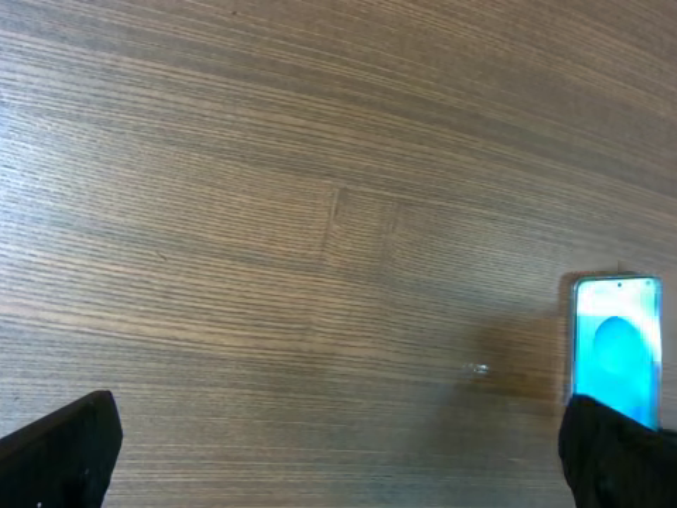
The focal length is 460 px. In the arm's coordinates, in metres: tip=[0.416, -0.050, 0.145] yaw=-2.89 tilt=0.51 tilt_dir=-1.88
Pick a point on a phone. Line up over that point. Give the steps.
Phone: at (615, 323)
Spot straight below the gripper: (261, 308)
Gap right in the picture ≈ 0.238 m
Gap up in the picture ≈ -0.018 m
Picture right, in the arm's axes = (cos(yaw), sin(yaw)) = (cos(-2.89), sin(-2.89)) = (-0.969, -0.249)
Picture up, in the arm's axes = (-sin(yaw), cos(yaw)) = (0.249, -0.969)
Move = gap right · picture right + gap up · picture up = 0.238 · (-0.969, -0.249) + (-0.018) · (0.249, -0.969) = (-0.235, -0.042) m
Goal = tip + move = (0.416, -0.050) + (-0.235, -0.042) = (0.181, -0.092) m
Distance to move = √((-0.235)² + (-0.042)²) = 0.239 m
Already lined up (within 0.02 m)? 0.239 ≥ 0.02, so no
